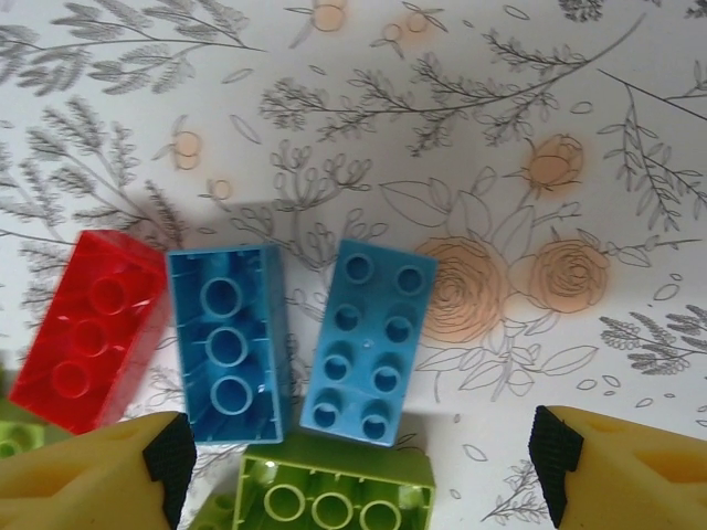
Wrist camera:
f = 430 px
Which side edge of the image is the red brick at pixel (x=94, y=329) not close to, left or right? Right
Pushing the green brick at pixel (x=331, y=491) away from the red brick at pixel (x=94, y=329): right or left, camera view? Right
